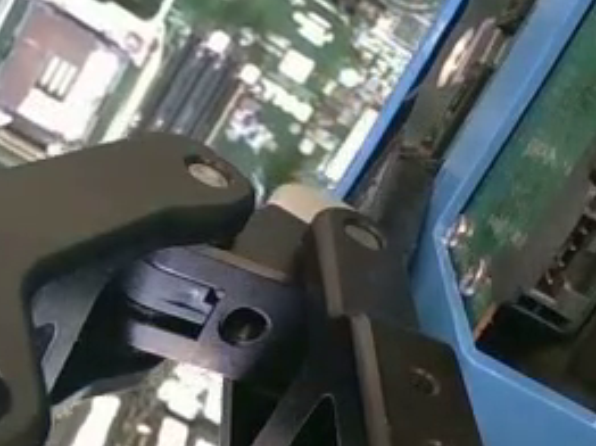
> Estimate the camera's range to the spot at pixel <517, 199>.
about 12.7 centimeters
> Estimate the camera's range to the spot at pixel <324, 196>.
about 13.8 centimeters
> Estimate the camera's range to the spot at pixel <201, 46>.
about 47.1 centimeters
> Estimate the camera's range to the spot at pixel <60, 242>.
about 9.3 centimeters
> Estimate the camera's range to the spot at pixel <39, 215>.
about 9.6 centimeters
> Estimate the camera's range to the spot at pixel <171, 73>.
about 47.4 centimeters
